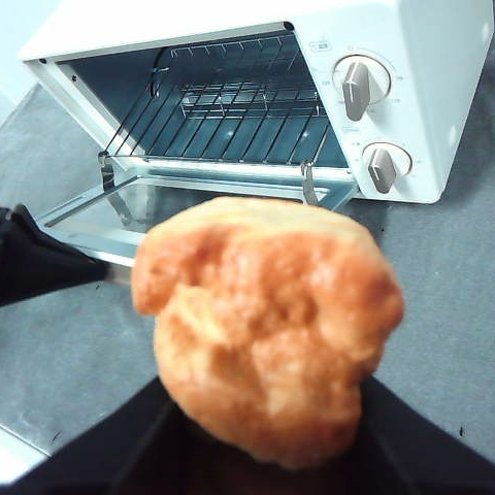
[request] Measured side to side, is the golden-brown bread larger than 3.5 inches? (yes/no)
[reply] No.
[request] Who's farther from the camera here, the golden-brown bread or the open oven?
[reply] The open oven.
